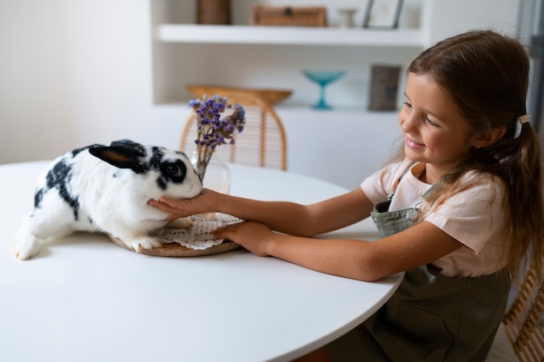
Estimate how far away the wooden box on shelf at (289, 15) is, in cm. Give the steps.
Edges: (252, 14), (326, 16)
Actual span ≈ 37.5 cm
Span in the image = √((326 - 252)² + (16 - 14)²) = 74 px
Focal length ≈ 530 px
Depth = focal length · actual span / span in the image = 530 · 37.5 / 74 = 268.6 cm
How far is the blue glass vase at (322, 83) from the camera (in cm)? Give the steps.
Edges: (302, 72), (345, 72)
Actual span ≈ 22.3 cm
Span in the image = 345 - 302 = 43 px
Depth = focal length · actual span / span in the image = 530 · 22.3 / 43 = 274.9 cm
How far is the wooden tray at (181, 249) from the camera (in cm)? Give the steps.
Edges: (110, 239), (239, 246)
Actual span ≈ 24.2 cm
Span in the image = √((239 - 110)² + (246 - 239)²) = 129 px
Depth = focal length · actual span / span in the image = 530 · 24.2 / 129 = 99.4 cm
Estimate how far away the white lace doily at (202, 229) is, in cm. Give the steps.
Edges: (162, 242), (239, 218)
Actual span ≈ 16.2 cm
Span in the image = √((239 - 162)² + (242 - 218)²) = 81 px
Depth = focal length · actual span / span in the image = 530 · 16.2 / 81 = 106.0 cm
